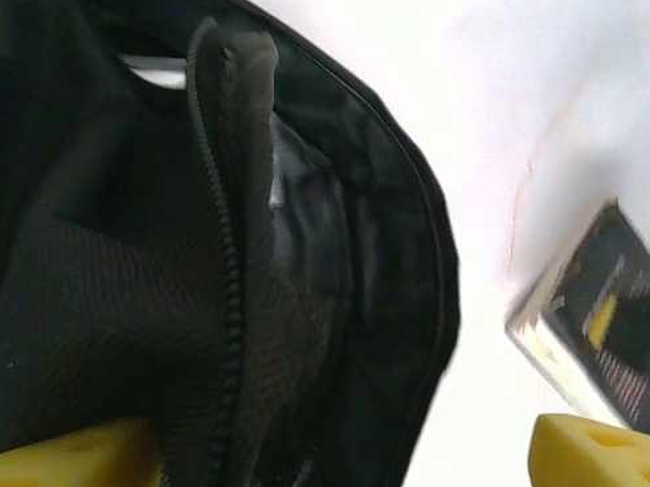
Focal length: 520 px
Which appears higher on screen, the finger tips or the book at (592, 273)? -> the book at (592, 273)
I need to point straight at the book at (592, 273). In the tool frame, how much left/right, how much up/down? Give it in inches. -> right 7.7 inches / down 4.7 inches
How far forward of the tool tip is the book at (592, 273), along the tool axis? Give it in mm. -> 287 millimetres
